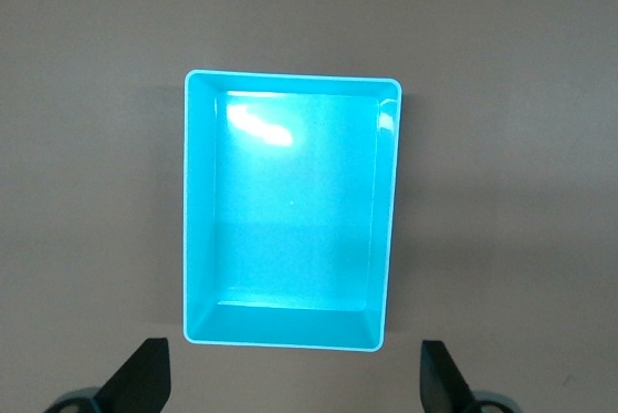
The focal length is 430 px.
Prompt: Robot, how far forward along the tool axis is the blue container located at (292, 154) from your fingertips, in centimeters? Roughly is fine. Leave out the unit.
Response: 43

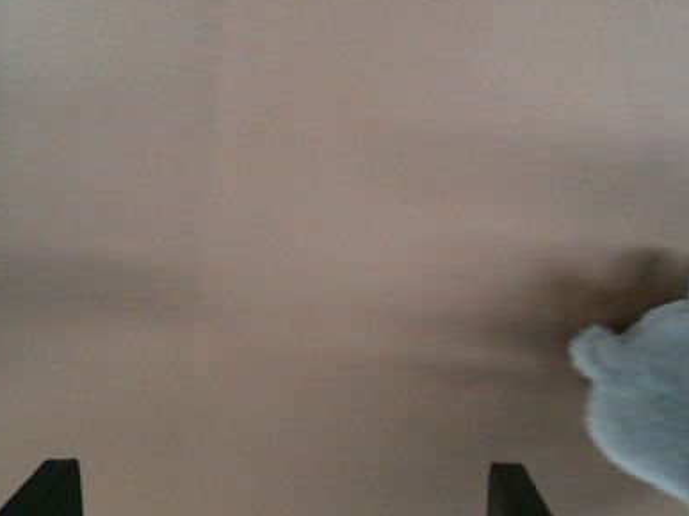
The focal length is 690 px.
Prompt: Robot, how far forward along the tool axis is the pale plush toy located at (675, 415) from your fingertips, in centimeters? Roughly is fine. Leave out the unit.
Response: 13

